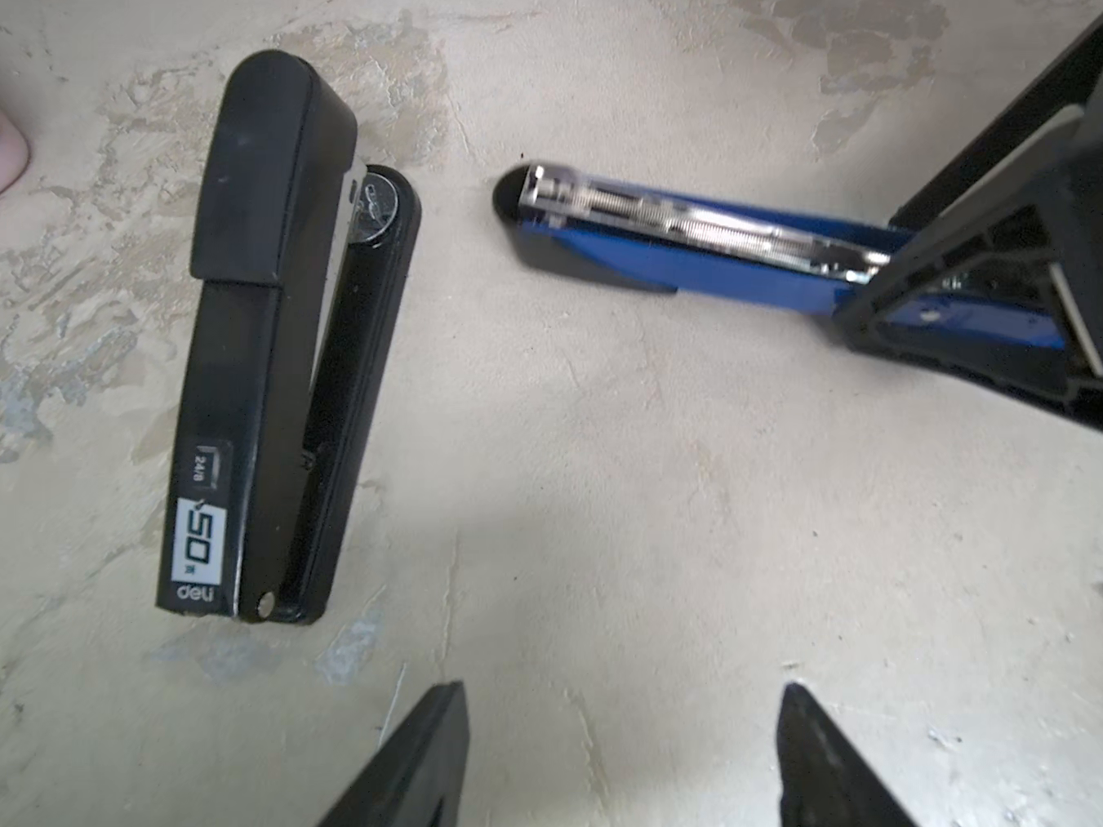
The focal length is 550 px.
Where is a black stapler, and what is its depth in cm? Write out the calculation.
Pixel: (306, 220)
Edge pixels: (220, 615), (334, 93)
Size in pixels = √((334 - 220)² + (615 - 93)²) = 534 px
Real size ≈ 13.8 cm
Depth = focal length · real size / size in pixels = 550 · 13.8 / 534 = 14.2 cm
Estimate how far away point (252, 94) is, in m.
0.150
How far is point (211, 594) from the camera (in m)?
0.140
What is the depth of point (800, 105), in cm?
22.2
